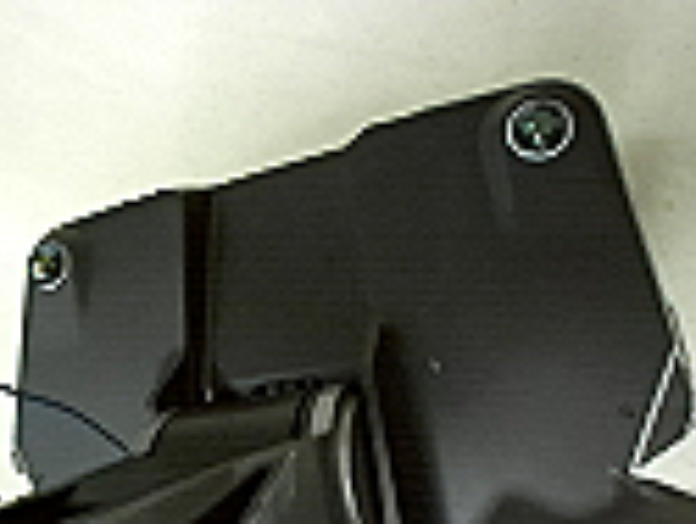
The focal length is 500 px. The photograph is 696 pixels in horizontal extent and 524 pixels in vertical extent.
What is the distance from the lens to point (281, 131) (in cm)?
83.1

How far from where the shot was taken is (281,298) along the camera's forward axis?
50.6 cm

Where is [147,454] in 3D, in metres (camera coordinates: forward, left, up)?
(0.375, 0.146, -0.141)

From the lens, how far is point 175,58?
0.919 metres

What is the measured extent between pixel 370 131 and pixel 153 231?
256 millimetres

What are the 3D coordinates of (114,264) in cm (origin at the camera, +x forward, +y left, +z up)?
(55.7, 25.2, -0.3)

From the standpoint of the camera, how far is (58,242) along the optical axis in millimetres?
580

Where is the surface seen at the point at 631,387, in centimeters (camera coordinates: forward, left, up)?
(35.9, -20.8, -9.2)

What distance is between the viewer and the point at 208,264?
1.788ft

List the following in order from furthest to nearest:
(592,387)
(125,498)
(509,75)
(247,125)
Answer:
(247,125)
(509,75)
(592,387)
(125,498)

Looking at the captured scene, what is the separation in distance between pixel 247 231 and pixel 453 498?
331 mm

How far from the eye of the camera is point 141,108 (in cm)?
92.8

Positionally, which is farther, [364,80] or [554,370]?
[364,80]

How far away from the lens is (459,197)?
428mm

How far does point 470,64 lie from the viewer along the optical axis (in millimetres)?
738

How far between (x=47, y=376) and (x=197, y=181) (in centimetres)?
41.3

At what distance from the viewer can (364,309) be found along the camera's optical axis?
0.464 m

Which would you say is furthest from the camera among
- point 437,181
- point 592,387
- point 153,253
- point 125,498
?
point 153,253

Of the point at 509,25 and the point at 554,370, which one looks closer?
the point at 554,370

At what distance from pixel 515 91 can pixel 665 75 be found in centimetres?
35.9

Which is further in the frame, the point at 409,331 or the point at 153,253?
the point at 153,253

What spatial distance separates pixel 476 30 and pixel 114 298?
61.5cm

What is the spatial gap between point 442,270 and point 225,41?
0.677m
